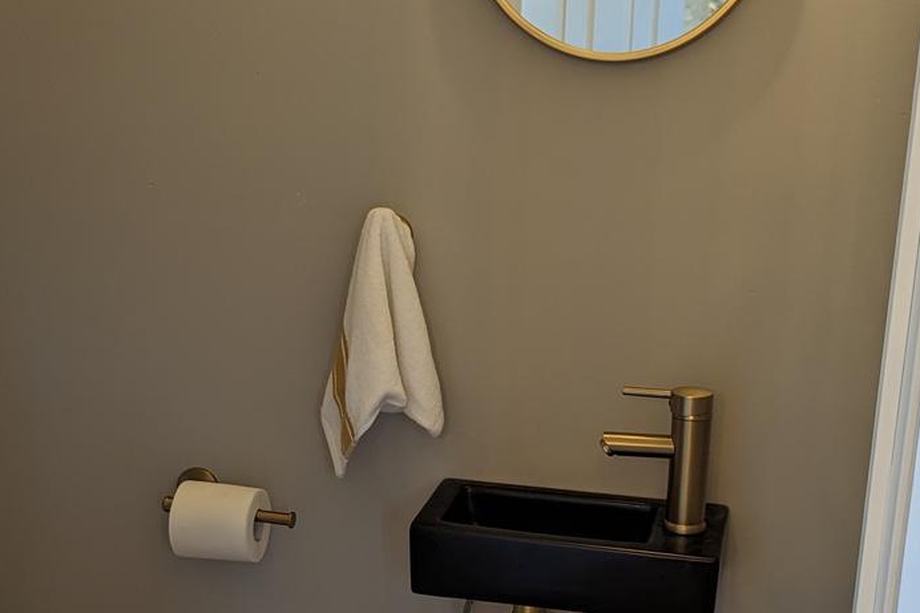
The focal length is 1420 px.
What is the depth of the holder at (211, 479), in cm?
190.5
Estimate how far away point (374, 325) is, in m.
1.781
